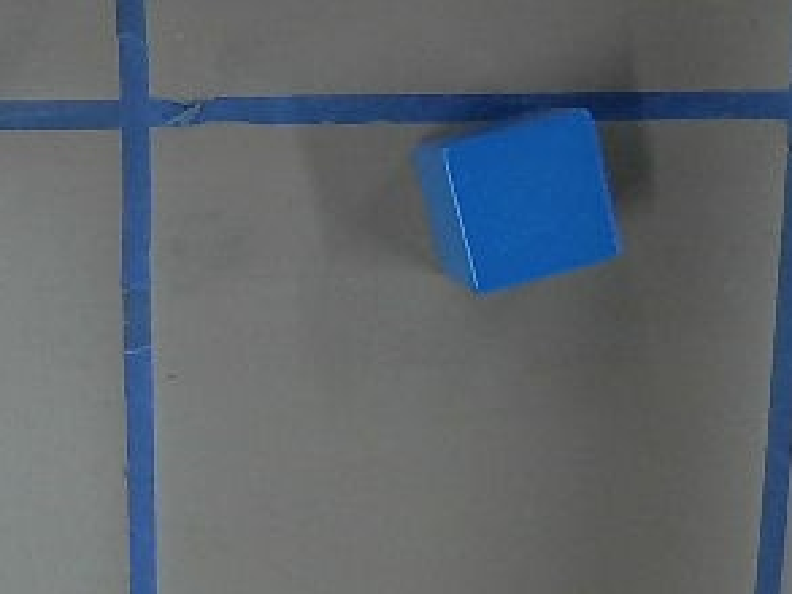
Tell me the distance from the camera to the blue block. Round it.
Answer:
Roughly 40 cm
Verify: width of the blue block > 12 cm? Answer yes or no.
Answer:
No
